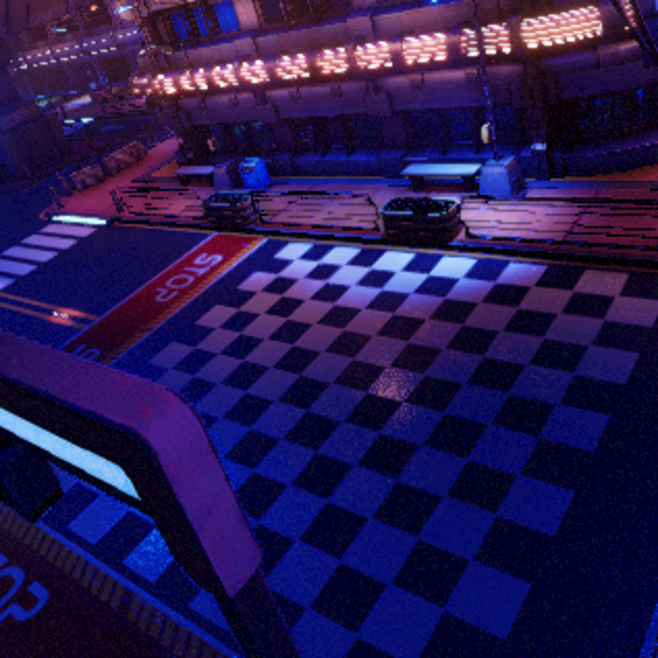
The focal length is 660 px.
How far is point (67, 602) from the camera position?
11608mm

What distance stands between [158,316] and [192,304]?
105cm

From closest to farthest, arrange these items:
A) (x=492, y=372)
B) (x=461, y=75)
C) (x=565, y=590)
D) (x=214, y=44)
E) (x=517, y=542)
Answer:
(x=565, y=590) → (x=517, y=542) → (x=492, y=372) → (x=461, y=75) → (x=214, y=44)

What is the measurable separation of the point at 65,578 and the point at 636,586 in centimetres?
932

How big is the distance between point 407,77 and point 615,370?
11.8m

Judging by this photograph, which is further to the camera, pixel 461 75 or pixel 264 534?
pixel 461 75

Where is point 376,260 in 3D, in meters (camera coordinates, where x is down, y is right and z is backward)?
(-2.00, 1.30, -18.85)

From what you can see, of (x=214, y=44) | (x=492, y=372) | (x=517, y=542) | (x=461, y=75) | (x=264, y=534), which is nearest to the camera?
(x=517, y=542)

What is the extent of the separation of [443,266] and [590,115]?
643 cm

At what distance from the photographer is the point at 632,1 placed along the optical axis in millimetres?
3846

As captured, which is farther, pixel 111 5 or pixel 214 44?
pixel 111 5

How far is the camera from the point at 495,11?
17847 mm

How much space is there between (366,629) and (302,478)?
10.8 feet

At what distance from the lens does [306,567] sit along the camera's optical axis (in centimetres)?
1105

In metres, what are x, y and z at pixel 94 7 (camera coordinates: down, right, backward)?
(-27.17, -19.82, -52.87)

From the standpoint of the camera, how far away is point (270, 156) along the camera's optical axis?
2627cm

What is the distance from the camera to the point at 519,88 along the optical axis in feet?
61.1

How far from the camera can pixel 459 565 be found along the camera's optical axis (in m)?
10.4

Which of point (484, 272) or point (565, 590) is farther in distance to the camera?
point (484, 272)

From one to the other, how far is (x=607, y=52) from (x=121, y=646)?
17444mm

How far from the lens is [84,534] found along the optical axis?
42.2ft

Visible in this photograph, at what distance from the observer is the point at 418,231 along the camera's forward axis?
61.1 feet

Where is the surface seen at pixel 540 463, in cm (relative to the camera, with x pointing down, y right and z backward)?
(221, 351, -1162)
